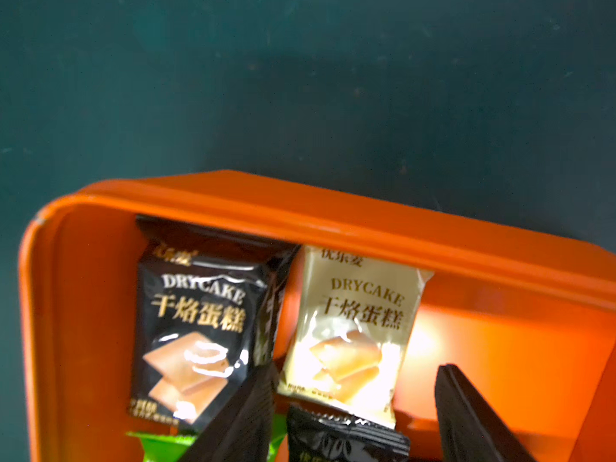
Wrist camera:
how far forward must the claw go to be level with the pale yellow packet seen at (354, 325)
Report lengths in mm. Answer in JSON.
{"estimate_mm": 19}

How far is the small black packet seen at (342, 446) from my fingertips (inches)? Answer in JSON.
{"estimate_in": 1.6}

